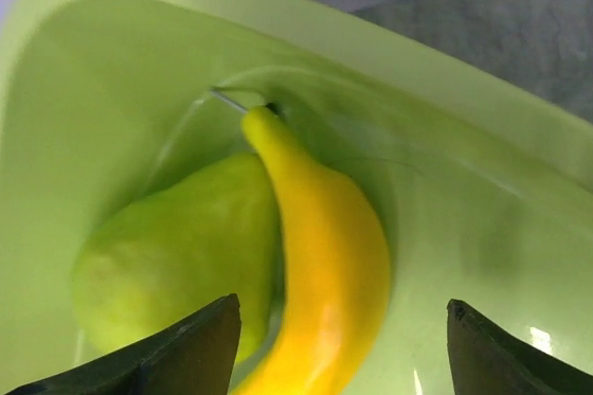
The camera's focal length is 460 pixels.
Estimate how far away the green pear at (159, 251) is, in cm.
15.7
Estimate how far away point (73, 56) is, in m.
0.120
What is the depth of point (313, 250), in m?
0.153
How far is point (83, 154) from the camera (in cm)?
14.7
